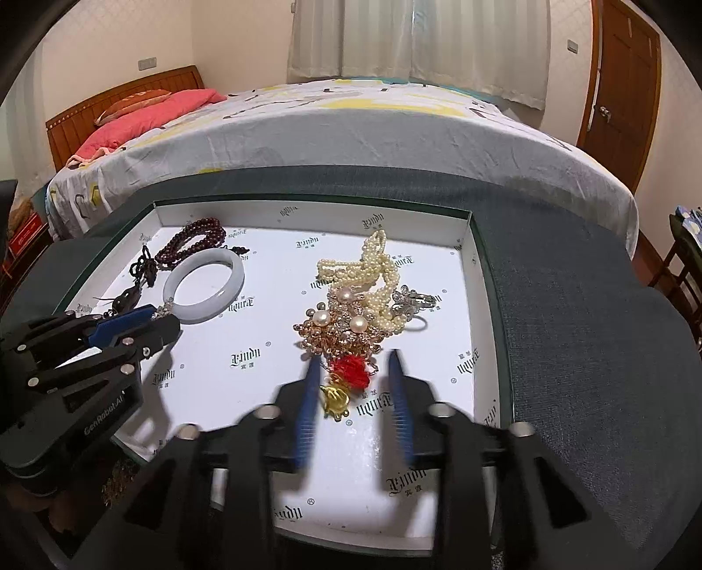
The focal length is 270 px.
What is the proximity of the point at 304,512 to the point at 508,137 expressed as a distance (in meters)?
0.462

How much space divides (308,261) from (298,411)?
0.438 feet

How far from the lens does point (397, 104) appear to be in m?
0.380

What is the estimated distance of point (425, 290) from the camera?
177 millimetres

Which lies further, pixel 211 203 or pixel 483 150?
pixel 483 150

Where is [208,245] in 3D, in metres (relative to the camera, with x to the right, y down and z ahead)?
(-0.128, -0.042, 0.208)

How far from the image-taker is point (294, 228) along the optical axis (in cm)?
22.5

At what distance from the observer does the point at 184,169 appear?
42.7cm

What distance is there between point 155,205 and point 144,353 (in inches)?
8.78

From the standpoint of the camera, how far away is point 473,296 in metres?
0.162

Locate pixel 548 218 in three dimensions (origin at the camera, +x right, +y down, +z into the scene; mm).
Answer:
(262, -102, 285)

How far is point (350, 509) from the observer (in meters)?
0.090

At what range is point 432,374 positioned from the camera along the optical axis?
13.6cm

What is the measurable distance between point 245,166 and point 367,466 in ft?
1.534

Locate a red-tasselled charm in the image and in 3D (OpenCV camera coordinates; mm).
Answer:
(349, 377), at (-3, 41, 126)

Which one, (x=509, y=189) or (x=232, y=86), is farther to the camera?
(x=232, y=86)

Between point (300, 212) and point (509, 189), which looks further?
point (509, 189)

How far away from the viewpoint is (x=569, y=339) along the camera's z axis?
0.488 feet
